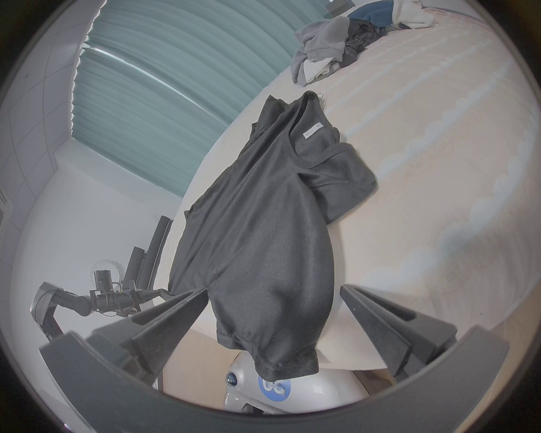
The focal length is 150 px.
So how far away from us is the spot at (x=327, y=97) in this picture?

8.3 in

What is the distance between the camera and the spot at (x=283, y=85)?

20.0 in

Determine whether the spot at (x=169, y=213) is located at a distance greater than 55 in from the camera. True or false?

true

